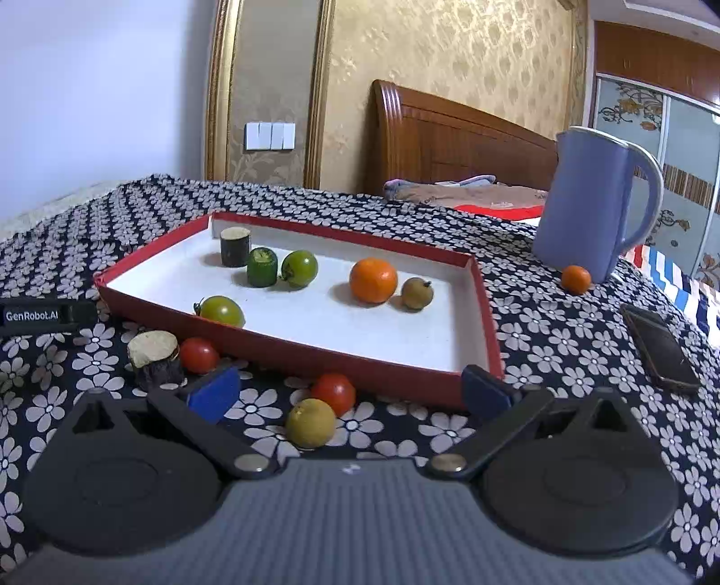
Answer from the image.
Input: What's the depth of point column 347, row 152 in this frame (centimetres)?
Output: 124.4 cm
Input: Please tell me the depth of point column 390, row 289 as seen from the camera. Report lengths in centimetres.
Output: 29.0 cm
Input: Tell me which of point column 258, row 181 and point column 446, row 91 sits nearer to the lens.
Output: Point column 258, row 181
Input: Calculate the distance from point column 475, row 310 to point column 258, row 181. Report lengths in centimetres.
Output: 96.7 cm
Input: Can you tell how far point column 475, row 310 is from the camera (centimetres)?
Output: 28.2 cm
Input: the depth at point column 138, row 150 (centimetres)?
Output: 85.9 cm
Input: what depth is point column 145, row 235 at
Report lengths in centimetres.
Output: 40.6 cm
